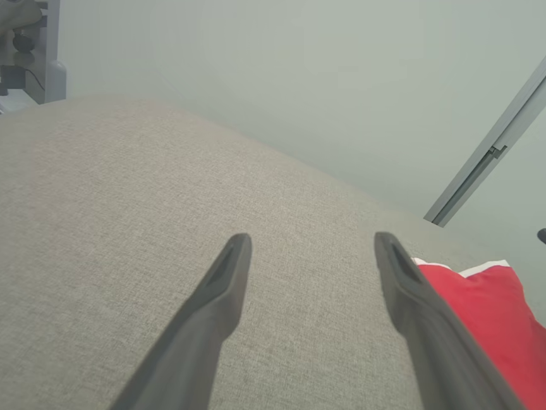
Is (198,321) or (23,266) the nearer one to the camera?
(198,321)

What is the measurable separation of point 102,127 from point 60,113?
49 mm

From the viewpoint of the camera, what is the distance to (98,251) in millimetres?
221

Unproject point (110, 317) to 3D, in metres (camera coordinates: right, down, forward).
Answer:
(-0.091, 0.064, 0.189)

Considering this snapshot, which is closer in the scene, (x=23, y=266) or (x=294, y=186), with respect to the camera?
(x=23, y=266)

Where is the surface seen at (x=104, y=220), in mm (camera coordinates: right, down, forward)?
(-121, 11, 243)

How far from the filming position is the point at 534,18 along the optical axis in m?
0.503

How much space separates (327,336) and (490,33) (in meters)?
0.647

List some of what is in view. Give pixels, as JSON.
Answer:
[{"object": "garment", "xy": [508, 332]}]

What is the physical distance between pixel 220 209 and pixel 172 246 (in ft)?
0.204

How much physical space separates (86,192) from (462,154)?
2.300ft

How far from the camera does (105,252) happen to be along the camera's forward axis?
22.2 centimetres

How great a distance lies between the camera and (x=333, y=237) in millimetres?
315

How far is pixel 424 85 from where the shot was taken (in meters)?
0.601

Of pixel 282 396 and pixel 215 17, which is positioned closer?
pixel 282 396

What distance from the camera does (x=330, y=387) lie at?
192 mm

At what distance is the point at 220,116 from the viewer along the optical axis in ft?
2.361

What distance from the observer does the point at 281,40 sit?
24.18 inches
